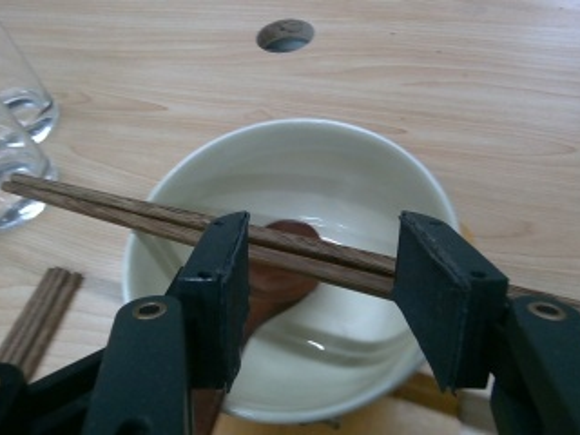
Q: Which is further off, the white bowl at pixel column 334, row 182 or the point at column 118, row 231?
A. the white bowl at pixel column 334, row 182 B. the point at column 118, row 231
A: B
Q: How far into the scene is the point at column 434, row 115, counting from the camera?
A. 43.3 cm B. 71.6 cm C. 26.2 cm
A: C
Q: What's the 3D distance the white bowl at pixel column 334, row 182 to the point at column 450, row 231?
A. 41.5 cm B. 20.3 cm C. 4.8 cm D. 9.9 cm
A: D
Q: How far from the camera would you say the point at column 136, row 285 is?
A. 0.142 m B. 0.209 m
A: A
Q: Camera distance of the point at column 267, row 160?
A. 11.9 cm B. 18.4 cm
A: B
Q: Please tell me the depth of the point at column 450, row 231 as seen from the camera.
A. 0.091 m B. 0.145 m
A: A
